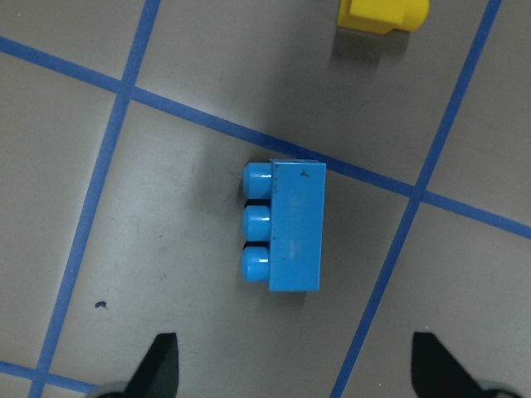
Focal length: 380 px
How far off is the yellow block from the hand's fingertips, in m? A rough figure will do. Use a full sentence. From the fingertips, the distance to the yellow block comes to 0.21 meters.
